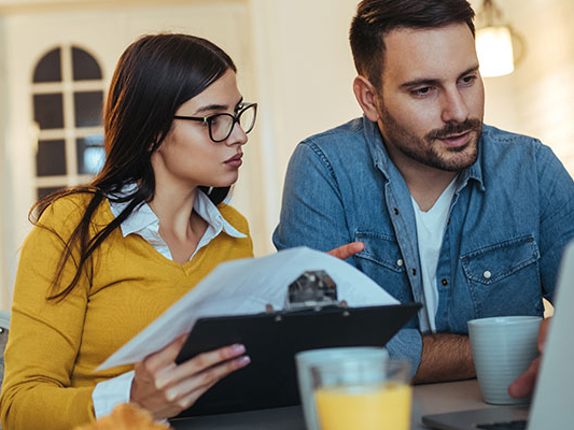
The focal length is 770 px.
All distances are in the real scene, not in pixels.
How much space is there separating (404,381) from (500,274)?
867 mm

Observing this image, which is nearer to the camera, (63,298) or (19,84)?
(63,298)

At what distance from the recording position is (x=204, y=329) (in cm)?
74

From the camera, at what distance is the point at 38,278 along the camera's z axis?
1.21 metres

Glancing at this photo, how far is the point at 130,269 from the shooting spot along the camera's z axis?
1.34 m

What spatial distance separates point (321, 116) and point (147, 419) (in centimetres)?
302

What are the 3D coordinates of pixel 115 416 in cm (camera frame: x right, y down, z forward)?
(-14, 16, 63)

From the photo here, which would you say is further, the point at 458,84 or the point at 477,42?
the point at 477,42

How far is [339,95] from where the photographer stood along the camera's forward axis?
141 inches

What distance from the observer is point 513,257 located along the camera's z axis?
4.80 feet

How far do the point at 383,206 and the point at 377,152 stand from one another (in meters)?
0.12

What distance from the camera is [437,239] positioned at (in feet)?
4.99

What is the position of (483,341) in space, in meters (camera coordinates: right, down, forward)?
(0.24, 0.15, 0.93)

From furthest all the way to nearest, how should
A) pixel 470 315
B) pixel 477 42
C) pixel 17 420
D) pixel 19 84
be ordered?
pixel 19 84, pixel 477 42, pixel 470 315, pixel 17 420

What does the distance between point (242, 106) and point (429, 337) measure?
0.60 m

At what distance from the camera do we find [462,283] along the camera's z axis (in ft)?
4.75

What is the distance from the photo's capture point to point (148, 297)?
1.34 metres

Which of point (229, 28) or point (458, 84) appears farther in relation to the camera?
point (229, 28)

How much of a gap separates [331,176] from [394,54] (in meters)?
0.27

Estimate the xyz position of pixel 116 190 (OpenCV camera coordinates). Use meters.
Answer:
(-0.32, -0.05, 1.44)

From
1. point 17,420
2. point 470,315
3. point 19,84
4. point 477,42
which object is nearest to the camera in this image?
point 17,420

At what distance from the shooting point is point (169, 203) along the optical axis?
1.50 m

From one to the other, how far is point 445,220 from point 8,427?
88cm
